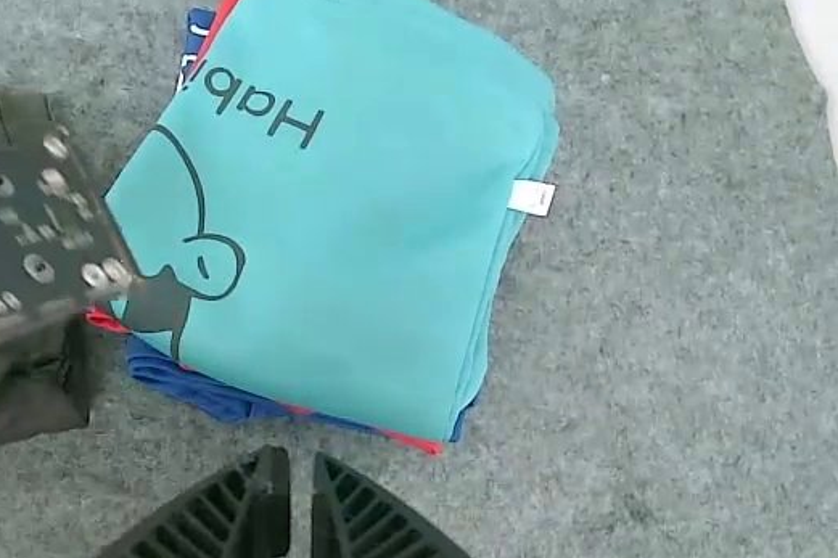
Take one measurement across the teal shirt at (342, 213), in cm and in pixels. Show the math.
Physical size: about 13.5 cm
Edges: (145, 139), (501, 273)
Apparent size = sqrt((501 - 145)^2 + (273 - 139)^2) = 380 px
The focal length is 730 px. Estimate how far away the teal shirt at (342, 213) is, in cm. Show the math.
Depth = focal length * physical size / apparent size = 730 * 13.5 / 380 = 25.9 cm
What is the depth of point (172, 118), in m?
0.266
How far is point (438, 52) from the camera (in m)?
0.277
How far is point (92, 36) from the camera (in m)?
0.306
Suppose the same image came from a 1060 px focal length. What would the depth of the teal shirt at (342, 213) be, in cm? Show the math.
Depth = focal length * physical size / apparent size = 1060 * 13.5 / 380 = 37.7 cm
